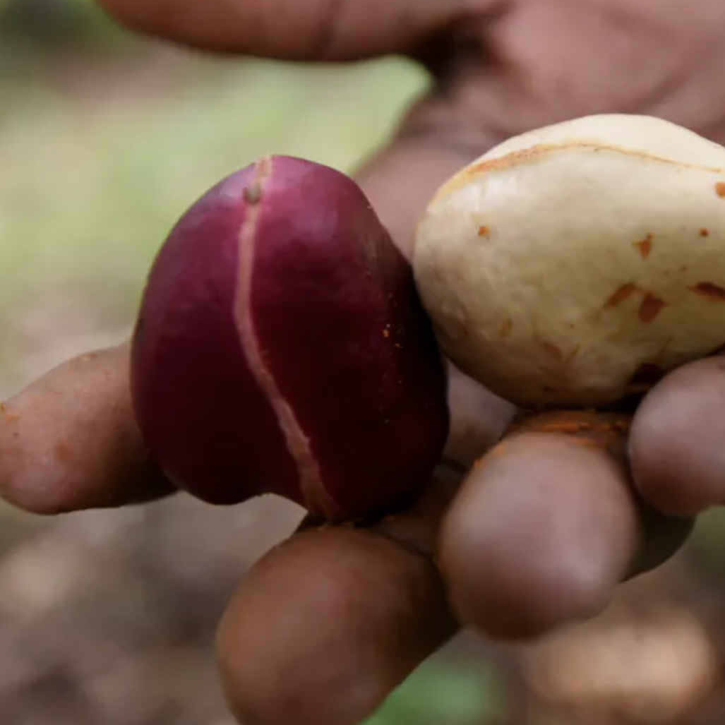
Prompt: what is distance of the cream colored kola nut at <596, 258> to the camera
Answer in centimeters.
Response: About 20.6 cm.

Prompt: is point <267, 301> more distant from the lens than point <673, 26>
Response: No

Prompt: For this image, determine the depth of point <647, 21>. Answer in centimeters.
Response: Roughly 29.1 cm.

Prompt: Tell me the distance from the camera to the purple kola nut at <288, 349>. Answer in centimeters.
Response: Approximately 19.3 cm.

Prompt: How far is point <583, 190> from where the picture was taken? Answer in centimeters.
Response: 20.6 cm from the camera.

